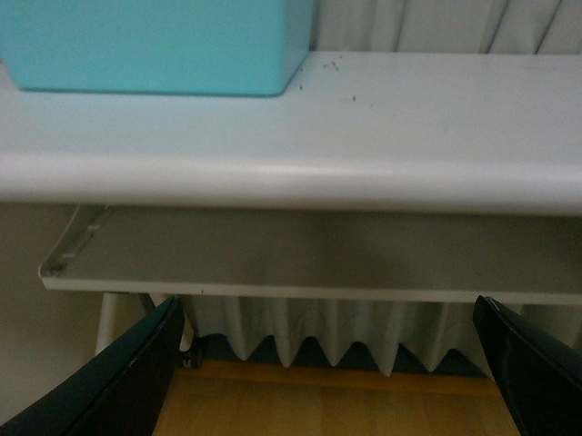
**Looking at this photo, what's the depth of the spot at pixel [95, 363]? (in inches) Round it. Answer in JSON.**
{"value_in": 3}

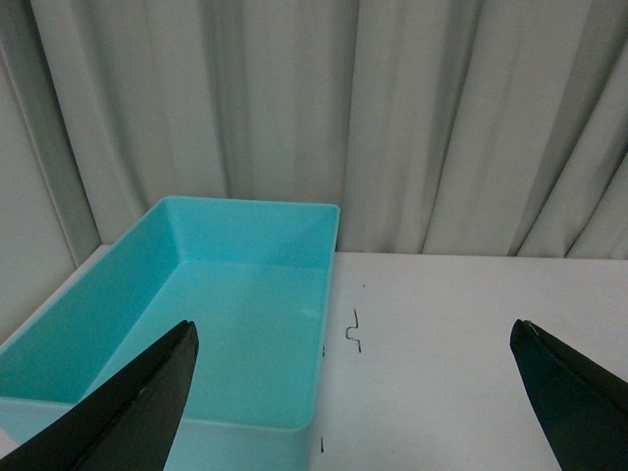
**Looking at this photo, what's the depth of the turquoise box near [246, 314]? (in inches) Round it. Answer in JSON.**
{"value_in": 19}

